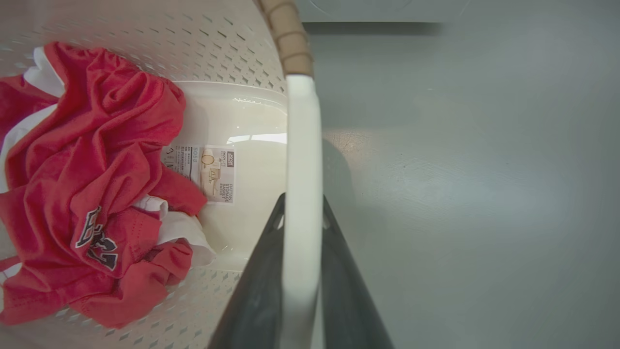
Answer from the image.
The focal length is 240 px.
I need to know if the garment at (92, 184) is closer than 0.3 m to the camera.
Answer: Yes
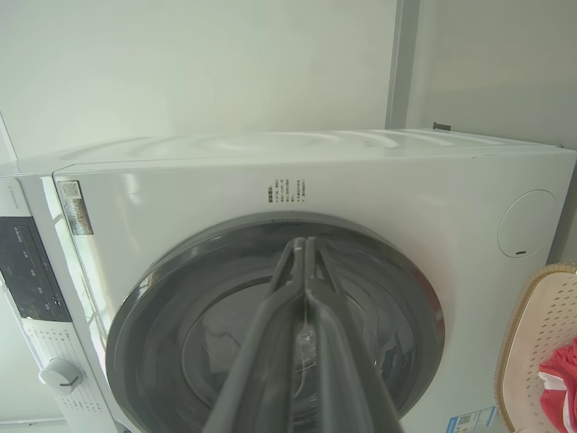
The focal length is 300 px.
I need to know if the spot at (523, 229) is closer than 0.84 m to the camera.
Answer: Yes
